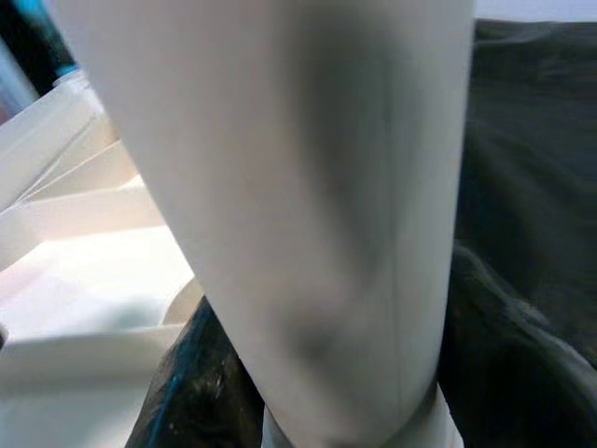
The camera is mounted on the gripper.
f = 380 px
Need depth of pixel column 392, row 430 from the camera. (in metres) It's about 0.063 metres away.
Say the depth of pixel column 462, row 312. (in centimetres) Estimated at 6.3 centimetres.
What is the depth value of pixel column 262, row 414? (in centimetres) 6.8 centimetres, roughly.
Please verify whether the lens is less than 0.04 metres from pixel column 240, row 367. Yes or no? no
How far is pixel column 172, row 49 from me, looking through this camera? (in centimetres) Looks like 4.1 centimetres.
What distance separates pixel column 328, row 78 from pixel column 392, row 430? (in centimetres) 5.7 centimetres or so.
